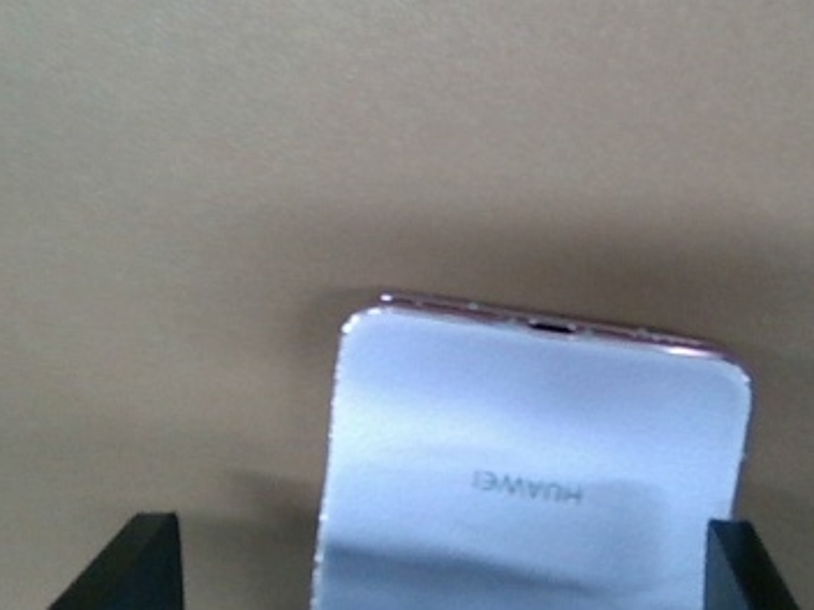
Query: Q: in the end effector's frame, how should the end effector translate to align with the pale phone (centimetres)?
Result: Right 1.5 cm, then up 1.4 cm
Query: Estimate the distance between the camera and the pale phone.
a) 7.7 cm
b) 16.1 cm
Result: b
